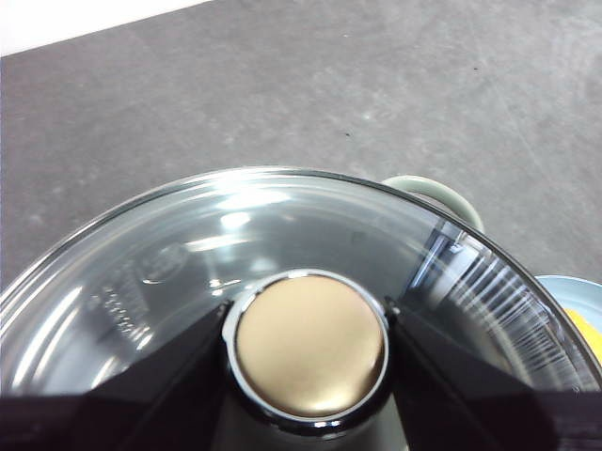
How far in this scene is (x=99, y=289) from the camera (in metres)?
0.18

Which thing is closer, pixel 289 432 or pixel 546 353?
pixel 289 432

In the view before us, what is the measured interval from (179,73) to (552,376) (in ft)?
1.54

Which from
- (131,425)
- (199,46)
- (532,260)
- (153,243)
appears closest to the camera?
(131,425)

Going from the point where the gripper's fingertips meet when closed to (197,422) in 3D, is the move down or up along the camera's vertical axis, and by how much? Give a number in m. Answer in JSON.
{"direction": "down", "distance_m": 0.020}

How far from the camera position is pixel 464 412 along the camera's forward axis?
0.08m

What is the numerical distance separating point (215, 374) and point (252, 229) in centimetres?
9.5

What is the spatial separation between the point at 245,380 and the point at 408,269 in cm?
11.5

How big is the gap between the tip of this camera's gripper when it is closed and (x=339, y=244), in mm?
75

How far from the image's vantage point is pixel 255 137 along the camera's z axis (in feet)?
1.46

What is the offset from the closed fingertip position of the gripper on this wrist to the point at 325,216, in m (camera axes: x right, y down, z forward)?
(0.009, -0.031, 0.071)

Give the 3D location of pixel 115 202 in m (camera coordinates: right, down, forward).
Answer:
(-0.168, -0.021, 0.375)

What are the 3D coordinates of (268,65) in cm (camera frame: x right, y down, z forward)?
(-4.8, -19.5, 51.9)

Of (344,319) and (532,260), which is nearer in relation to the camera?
(344,319)

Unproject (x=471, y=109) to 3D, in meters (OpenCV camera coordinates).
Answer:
(0.195, -0.139, 0.511)

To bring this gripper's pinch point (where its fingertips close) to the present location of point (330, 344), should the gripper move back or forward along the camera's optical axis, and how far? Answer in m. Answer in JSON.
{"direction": "back", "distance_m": 0.029}

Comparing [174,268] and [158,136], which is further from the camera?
[158,136]

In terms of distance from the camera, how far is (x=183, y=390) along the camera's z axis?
93 millimetres

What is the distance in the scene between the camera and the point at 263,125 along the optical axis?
45.6cm

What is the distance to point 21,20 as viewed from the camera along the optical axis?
0.47m

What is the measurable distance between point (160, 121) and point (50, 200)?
13.2 centimetres

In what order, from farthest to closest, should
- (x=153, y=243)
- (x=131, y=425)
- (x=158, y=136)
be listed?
(x=158, y=136) → (x=153, y=243) → (x=131, y=425)

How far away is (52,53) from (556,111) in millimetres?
601

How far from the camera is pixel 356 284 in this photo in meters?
0.12

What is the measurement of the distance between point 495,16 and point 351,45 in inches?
10.12

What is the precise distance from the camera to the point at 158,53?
0.51 meters

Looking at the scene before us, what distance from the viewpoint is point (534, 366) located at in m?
0.17
